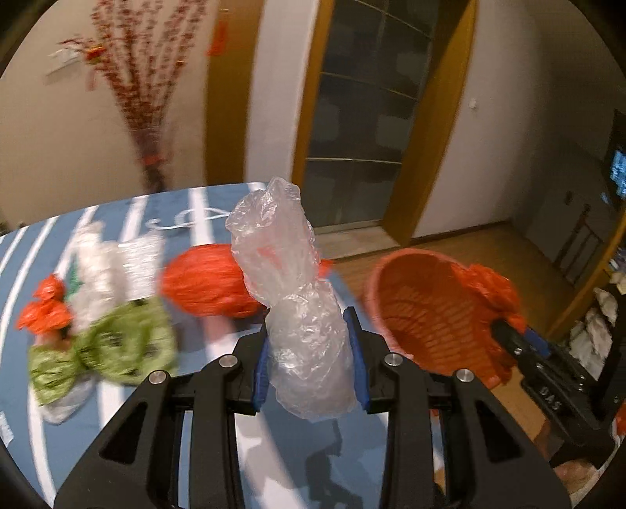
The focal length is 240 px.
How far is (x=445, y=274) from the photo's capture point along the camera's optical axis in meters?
0.428

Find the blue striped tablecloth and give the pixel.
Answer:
[112, 399]

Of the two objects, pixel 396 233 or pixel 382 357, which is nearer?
pixel 382 357

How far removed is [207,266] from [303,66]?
871 millimetres

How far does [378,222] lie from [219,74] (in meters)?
1.636

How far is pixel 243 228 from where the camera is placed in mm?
117

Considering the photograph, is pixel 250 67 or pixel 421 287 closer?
pixel 421 287

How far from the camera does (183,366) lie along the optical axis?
19.1cm

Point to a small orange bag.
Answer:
(47, 309)

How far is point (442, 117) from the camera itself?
1195 millimetres

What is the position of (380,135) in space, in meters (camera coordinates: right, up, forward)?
(0.447, 0.779, 1.406)

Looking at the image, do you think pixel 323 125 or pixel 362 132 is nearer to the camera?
pixel 323 125

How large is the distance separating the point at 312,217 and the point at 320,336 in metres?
1.559

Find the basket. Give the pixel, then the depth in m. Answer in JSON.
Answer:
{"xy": [427, 313], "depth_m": 0.483}

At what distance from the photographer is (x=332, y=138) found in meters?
1.301

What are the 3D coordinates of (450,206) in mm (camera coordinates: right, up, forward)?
(1175, 403, 1780)

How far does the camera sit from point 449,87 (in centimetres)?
106.1

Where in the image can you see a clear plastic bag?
(294,298)

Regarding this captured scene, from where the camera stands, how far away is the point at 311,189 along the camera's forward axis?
1479 millimetres

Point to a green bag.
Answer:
(106,352)

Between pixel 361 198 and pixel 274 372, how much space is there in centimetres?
171.8

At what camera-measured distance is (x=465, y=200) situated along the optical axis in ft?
6.037
